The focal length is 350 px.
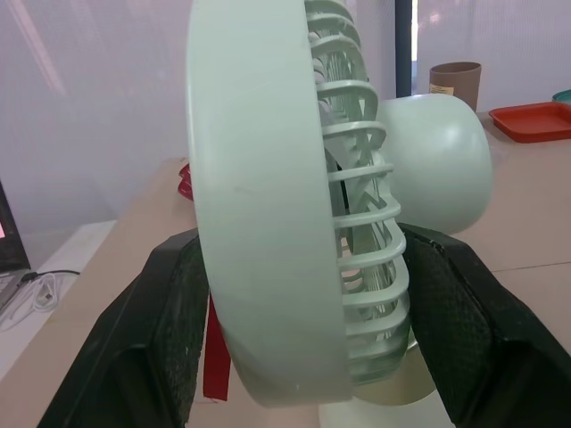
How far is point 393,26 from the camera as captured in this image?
2.182 feet

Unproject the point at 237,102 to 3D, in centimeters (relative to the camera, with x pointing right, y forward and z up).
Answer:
(-0.9, 6.5, 2.0)

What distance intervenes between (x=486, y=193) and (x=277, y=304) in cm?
8.1

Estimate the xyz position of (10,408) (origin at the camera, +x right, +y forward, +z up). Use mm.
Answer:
(-208, 260, -148)

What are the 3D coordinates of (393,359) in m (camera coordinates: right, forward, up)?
(0.025, 0.081, -0.034)

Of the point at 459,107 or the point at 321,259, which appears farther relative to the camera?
the point at 459,107

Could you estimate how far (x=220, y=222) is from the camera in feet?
0.209

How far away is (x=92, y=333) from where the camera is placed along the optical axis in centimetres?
6.0

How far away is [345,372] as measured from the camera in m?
0.071

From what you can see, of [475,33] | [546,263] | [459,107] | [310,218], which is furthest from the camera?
[475,33]

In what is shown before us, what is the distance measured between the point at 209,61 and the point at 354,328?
6.2 cm

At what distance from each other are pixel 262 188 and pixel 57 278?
25.17 inches

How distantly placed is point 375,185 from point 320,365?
40 mm

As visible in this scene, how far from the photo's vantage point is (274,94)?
66mm

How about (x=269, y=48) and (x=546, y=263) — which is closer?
(x=269, y=48)

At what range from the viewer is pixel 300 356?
0.068 meters

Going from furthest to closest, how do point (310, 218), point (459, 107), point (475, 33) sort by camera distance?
point (475, 33) → point (459, 107) → point (310, 218)

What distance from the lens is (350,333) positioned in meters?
0.074

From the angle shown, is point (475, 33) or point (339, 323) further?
point (475, 33)

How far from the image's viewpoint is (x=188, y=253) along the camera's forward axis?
7.7 centimetres

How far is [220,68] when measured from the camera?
0.067m

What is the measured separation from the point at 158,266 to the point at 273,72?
4.6 cm
